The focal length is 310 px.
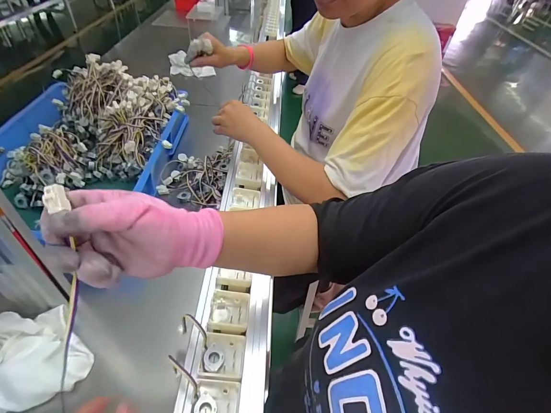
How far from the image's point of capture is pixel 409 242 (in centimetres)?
24.5

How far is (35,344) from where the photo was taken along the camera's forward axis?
1.582 feet

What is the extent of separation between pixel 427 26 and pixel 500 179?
39.8cm

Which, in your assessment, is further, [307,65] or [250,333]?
[307,65]

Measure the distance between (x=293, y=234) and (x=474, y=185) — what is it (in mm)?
191

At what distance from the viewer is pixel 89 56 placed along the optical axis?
0.88 m

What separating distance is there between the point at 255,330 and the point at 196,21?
5.079 feet

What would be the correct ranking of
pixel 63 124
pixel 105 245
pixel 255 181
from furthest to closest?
pixel 63 124, pixel 255 181, pixel 105 245

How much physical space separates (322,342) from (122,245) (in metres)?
0.19

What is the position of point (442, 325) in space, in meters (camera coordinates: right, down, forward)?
(0.109, 0.078, 0.203)

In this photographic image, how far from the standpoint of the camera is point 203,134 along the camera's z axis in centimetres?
122.4

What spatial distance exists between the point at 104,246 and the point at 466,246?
0.28 meters

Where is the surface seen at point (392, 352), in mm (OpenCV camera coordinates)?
(83, 103, 219)

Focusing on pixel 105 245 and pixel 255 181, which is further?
pixel 255 181

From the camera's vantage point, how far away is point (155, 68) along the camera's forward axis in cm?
136.4

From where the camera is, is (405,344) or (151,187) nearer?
(405,344)

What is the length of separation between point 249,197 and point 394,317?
415mm

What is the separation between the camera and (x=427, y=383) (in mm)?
197

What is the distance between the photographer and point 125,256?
0.867 ft

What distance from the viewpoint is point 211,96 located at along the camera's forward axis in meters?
1.39

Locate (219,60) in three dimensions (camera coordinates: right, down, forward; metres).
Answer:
(-0.136, -0.353, 0.749)

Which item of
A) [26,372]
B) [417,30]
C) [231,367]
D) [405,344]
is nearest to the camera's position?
[405,344]

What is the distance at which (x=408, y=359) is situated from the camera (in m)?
0.21
